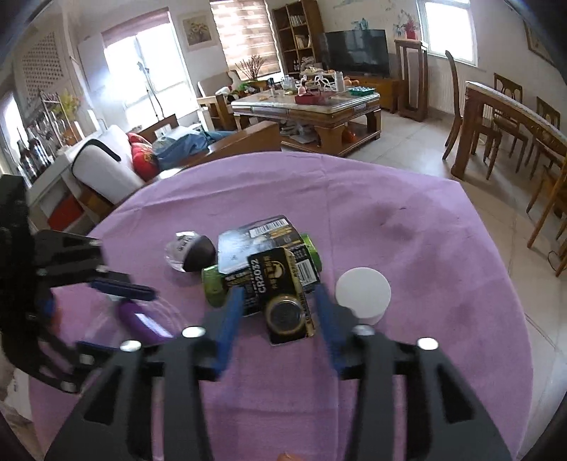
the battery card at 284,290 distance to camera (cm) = 13
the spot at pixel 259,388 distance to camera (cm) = 12
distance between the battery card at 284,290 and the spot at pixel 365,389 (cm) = 8
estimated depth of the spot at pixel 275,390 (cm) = 12
